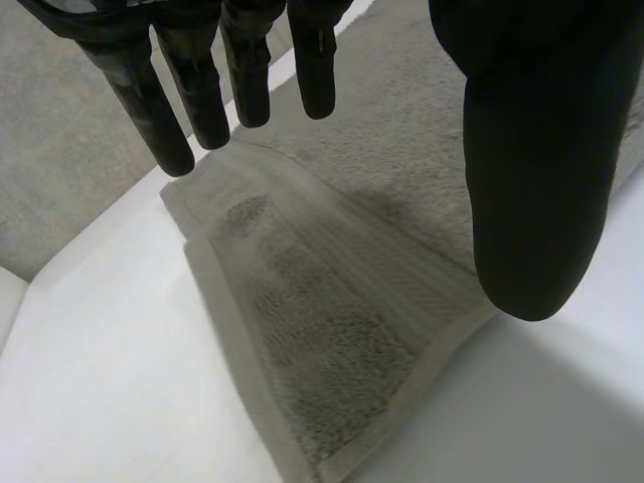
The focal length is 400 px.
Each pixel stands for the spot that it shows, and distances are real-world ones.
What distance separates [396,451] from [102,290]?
347 mm

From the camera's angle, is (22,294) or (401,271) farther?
(22,294)

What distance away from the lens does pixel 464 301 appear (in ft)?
0.490

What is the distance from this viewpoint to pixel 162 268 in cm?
32.6

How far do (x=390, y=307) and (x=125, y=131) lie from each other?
578mm

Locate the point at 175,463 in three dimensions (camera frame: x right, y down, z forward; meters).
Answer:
(-0.065, 0.096, 0.172)

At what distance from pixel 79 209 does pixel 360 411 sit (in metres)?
0.621

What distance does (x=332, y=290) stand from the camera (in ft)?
0.625

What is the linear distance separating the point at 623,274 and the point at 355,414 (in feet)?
0.327

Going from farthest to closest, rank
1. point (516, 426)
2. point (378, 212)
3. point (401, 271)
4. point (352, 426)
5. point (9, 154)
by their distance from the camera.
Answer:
point (9, 154), point (378, 212), point (401, 271), point (352, 426), point (516, 426)

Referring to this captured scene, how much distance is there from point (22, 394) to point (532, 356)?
385mm

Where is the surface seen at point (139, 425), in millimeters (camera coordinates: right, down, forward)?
(-96, 94, 205)

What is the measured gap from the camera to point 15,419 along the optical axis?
30.2 cm

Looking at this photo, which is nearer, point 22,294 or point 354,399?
point 354,399

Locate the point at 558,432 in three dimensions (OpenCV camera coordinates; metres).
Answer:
(0.062, 0.049, 0.103)

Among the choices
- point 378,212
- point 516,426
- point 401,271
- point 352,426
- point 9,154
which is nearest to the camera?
point 516,426

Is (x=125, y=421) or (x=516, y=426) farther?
(x=125, y=421)

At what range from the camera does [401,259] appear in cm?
18.1

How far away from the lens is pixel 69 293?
0.431 m

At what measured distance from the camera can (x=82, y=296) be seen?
400mm

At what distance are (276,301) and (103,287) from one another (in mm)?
255

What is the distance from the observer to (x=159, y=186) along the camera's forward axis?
0.529m

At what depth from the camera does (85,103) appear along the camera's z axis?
56.2 cm
